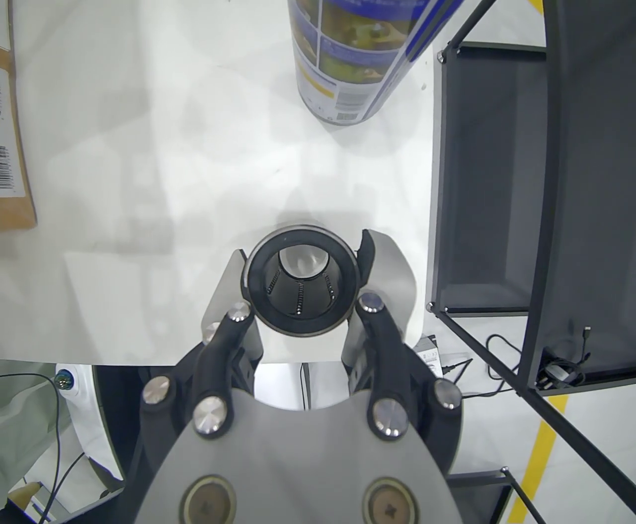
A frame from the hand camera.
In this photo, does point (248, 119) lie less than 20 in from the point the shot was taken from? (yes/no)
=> Yes
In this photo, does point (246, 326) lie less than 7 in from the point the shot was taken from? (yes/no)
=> Yes
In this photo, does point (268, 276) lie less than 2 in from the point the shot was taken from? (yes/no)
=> No
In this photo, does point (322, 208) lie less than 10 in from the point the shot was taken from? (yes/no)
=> Yes
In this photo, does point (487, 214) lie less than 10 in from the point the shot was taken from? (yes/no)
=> No
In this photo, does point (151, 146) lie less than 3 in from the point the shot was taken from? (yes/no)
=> No
